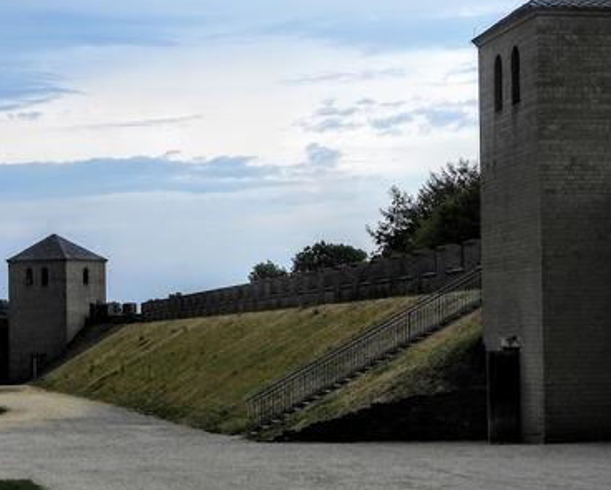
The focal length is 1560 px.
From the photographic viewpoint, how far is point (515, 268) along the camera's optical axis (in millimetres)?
39800

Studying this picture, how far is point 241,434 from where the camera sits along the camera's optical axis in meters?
42.6

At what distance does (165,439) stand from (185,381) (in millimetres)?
19803

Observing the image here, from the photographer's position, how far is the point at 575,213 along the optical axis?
38.3 meters

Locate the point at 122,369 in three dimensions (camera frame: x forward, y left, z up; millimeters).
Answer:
(76117, 8961, -6084)

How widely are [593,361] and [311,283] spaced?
110ft

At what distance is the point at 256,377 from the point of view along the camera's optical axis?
52985mm

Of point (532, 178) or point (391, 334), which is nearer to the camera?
point (532, 178)

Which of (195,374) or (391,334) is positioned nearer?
(391,334)

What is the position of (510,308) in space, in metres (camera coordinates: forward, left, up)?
(40.16, -5.27, -1.62)

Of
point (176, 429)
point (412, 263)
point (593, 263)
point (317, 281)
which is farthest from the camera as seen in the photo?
point (317, 281)

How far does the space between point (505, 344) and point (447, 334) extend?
5220mm

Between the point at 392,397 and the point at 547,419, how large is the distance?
396 cm

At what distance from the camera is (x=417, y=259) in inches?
2257

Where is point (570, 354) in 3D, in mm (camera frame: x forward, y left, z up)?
(38424, -6521, -2699)

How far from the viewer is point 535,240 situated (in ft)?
126

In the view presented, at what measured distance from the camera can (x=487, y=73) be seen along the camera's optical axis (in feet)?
138

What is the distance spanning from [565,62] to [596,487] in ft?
49.3

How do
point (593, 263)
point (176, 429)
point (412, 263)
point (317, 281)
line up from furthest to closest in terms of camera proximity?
point (317, 281)
point (412, 263)
point (176, 429)
point (593, 263)

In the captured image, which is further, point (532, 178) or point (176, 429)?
point (176, 429)

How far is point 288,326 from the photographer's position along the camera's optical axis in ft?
208

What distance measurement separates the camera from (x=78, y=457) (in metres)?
35.5

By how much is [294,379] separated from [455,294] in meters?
7.35
